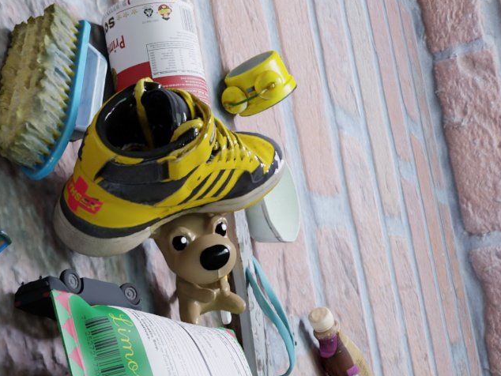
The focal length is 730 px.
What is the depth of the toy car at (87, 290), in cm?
54.3
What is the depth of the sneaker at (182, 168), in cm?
58.4
